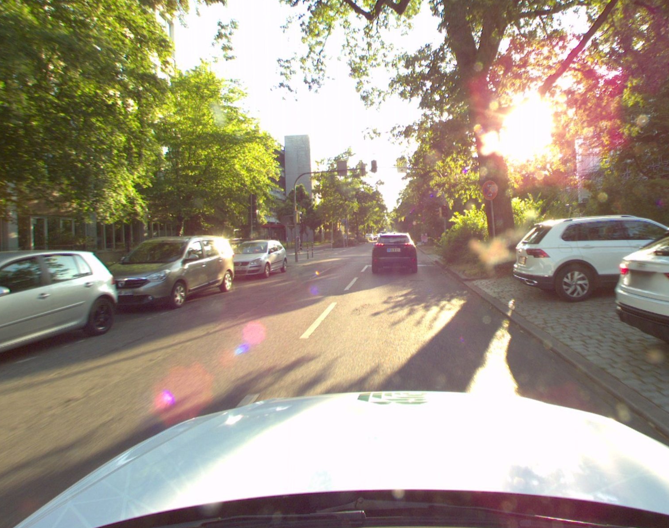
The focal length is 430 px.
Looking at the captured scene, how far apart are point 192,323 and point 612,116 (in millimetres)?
10205

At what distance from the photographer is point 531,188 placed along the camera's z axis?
47.5m

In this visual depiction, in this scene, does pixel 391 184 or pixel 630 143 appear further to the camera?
pixel 391 184

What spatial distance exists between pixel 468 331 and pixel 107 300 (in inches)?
249

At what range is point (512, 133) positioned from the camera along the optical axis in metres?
12.3

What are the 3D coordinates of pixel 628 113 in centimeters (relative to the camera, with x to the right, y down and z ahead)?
(653, -327, 857)

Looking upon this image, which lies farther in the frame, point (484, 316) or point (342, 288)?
point (342, 288)

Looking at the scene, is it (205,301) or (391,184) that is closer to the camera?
(205,301)

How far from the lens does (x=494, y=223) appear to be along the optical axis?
13564mm

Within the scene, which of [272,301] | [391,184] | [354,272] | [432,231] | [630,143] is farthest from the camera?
[391,184]

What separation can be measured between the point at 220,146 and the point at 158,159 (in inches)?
491

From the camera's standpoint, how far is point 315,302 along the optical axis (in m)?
10.2

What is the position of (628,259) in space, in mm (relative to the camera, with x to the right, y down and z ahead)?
(3321, -34, 4479)

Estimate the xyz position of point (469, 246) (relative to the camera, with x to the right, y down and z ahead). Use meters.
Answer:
(5.72, -0.74, 17.49)

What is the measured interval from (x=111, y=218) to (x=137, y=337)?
6547 millimetres

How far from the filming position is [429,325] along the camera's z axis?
718 centimetres

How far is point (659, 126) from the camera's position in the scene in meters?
20.9

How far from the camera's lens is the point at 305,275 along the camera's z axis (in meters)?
17.7

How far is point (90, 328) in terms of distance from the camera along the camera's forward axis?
25.4 ft

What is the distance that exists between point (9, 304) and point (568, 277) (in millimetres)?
8914

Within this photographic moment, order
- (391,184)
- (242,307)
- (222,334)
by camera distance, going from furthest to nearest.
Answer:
(391,184) > (242,307) > (222,334)

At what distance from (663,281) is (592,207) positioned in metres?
11.0

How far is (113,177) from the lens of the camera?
14446 millimetres
